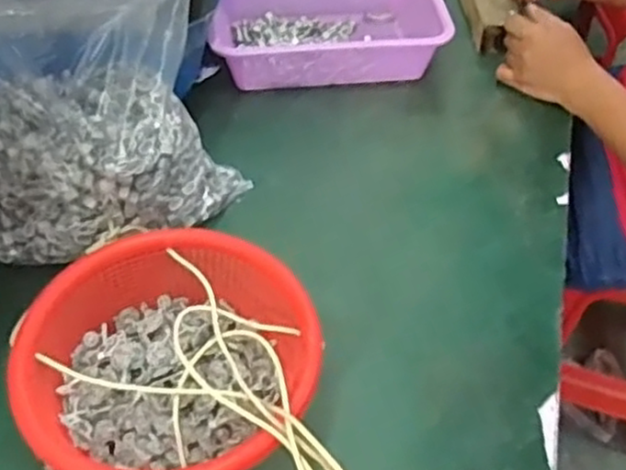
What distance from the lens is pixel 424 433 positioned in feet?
1.900

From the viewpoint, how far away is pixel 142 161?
2.069ft

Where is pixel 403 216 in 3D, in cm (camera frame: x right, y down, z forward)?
(9.7, -2.0, 75.5)

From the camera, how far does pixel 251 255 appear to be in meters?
0.610

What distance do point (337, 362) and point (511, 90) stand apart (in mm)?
467

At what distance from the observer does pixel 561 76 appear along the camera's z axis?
0.846m

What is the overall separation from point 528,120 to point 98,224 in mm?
520

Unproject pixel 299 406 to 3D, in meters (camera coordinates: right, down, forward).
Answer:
(-0.010, 0.124, 0.512)

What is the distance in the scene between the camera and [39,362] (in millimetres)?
549

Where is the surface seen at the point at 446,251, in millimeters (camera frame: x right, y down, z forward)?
(137, 17, 722)

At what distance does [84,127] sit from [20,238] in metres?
0.124

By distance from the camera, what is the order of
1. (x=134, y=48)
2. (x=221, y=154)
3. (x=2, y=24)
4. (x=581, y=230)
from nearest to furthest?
(x=2, y=24) < (x=134, y=48) < (x=221, y=154) < (x=581, y=230)

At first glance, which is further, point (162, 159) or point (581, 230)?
point (581, 230)

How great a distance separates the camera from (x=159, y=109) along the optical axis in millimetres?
653

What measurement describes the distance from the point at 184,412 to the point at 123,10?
351 mm

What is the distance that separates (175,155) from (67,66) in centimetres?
12.0

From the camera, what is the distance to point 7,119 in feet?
2.115

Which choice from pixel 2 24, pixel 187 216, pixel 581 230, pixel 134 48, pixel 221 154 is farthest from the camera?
pixel 581 230

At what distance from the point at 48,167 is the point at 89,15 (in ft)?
0.449

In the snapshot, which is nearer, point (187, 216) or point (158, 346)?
point (158, 346)

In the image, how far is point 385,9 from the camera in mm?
1024

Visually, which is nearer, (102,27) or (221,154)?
(102,27)

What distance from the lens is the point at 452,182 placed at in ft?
2.577
